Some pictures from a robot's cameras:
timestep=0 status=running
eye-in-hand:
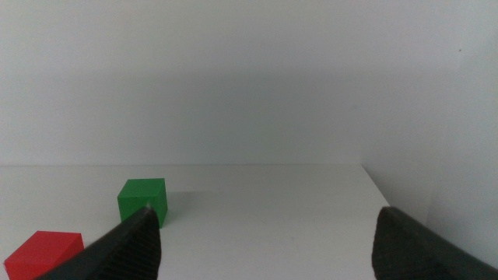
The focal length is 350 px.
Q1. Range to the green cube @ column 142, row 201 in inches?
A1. About 17.8 inches

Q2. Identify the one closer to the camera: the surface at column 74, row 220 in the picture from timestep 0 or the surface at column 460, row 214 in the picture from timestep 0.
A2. The surface at column 74, row 220 in the picture from timestep 0

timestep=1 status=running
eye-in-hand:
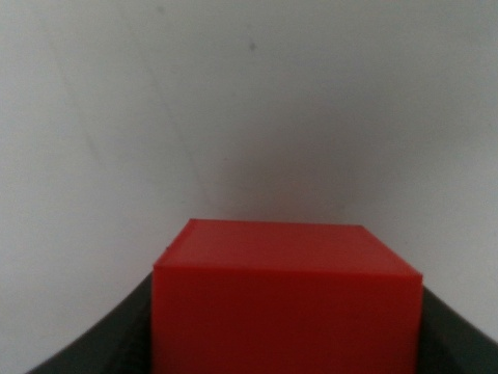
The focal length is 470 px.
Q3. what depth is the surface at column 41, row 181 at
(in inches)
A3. About 5.8 inches

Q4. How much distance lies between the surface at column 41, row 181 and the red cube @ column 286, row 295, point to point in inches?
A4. About 3.8 inches

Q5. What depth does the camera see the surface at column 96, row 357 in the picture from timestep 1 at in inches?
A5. About 3.1 inches

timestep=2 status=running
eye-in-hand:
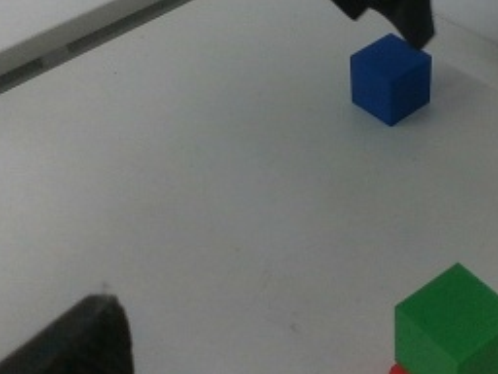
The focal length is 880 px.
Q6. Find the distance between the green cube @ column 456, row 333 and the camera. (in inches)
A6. About 18.2 inches

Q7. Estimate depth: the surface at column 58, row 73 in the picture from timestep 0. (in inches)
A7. About 24.0 inches

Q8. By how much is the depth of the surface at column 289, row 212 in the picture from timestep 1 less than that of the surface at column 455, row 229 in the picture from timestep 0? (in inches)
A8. 18.4 inches

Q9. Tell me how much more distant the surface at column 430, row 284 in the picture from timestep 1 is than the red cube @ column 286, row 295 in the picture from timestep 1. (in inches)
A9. About 2.6 inches

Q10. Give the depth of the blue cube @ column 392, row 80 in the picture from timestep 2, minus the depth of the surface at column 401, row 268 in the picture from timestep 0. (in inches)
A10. 24.3 inches

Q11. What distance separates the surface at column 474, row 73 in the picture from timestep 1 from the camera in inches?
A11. About 6.1 inches

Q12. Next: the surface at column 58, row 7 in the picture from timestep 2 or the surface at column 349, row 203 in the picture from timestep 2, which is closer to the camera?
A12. The surface at column 349, row 203 in the picture from timestep 2

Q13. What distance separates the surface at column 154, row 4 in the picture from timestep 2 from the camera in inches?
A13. About 38.7 inches

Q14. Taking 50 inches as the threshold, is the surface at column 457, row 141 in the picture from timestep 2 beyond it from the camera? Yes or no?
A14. No

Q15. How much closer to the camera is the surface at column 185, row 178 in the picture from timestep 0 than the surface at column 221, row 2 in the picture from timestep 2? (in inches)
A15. 11.9 inches

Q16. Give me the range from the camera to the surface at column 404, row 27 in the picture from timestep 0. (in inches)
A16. About 22.6 inches

